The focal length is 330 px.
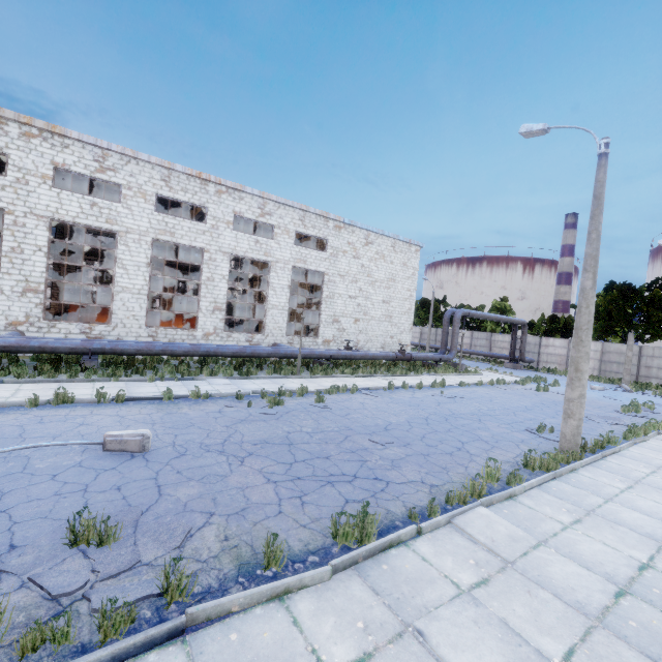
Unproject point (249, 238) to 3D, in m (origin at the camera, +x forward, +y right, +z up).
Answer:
(22.12, -5.43, 6.19)

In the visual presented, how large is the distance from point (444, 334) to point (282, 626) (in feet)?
92.0

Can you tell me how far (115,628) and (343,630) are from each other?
7.14 ft

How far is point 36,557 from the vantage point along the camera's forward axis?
12.8 ft

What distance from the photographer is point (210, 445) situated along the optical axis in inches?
303

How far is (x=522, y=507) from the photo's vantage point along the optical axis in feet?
20.4

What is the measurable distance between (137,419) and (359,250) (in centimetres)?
2186

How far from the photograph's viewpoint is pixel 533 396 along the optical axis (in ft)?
61.9

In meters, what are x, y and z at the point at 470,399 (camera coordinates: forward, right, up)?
(16.16, 6.79, -3.36)

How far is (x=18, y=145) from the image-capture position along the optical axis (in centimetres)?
1559

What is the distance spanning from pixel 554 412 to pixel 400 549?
45.9ft

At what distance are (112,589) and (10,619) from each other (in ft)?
2.75

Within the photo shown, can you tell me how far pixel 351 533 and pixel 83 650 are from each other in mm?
3059

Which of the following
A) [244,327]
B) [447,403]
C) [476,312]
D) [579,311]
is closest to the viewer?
[579,311]

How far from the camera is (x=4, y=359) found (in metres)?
15.1

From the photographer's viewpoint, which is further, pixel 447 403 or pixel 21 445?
pixel 447 403

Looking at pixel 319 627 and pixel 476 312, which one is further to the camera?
pixel 476 312

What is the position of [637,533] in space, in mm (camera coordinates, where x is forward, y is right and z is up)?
(5723, 5302, -3496)

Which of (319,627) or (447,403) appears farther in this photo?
(447,403)

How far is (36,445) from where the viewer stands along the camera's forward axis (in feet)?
21.2

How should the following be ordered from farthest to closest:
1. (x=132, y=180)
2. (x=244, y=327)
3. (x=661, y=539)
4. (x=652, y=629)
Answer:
(x=244, y=327), (x=132, y=180), (x=661, y=539), (x=652, y=629)

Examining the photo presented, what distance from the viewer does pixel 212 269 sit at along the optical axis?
20938mm

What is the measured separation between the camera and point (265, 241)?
22750mm
